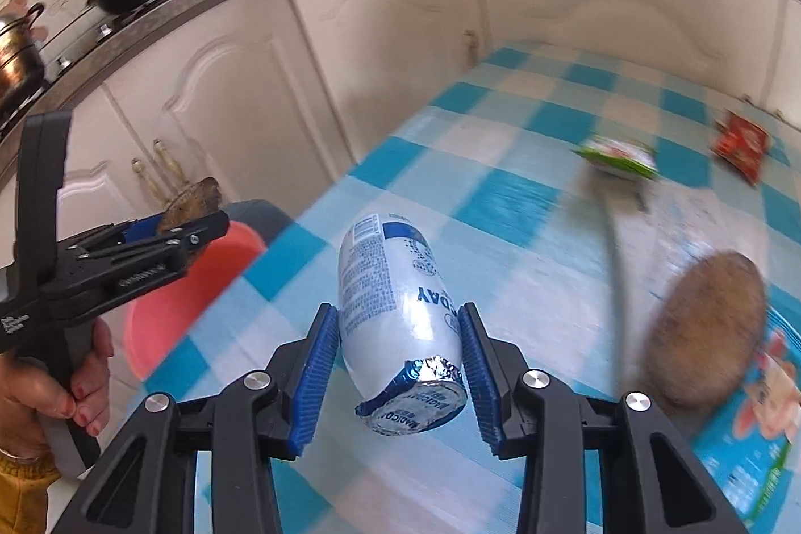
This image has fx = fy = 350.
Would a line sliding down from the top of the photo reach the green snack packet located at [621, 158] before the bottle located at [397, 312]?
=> Yes.
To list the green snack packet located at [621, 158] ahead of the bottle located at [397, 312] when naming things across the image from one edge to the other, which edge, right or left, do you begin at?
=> Right.
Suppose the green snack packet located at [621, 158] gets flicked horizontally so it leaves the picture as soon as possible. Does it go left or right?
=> Right.
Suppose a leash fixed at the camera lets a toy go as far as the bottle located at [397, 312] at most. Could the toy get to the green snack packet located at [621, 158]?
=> No.
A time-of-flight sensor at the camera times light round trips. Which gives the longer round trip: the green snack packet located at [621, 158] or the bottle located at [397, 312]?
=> The green snack packet.
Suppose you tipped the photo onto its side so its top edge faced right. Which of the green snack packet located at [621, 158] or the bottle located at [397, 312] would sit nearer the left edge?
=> The bottle.
